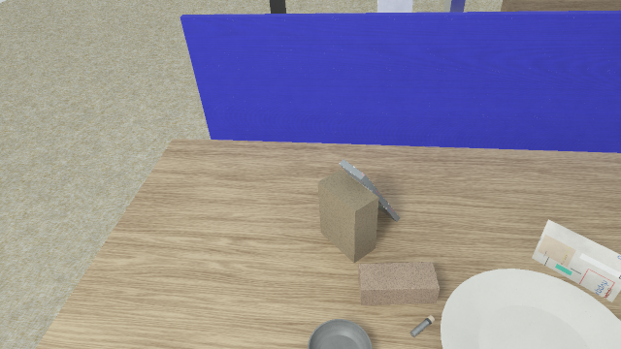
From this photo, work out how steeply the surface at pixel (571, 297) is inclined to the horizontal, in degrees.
20 degrees
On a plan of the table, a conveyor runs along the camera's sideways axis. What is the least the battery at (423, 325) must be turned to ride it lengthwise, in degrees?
37 degrees
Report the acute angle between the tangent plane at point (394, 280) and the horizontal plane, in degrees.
0 degrees
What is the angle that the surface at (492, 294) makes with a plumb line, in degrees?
71 degrees
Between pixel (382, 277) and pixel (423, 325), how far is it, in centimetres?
9.1 cm
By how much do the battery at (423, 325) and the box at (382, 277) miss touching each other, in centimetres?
2.4 cm
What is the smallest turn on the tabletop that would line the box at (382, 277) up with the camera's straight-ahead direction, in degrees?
87 degrees
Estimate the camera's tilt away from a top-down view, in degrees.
50 degrees
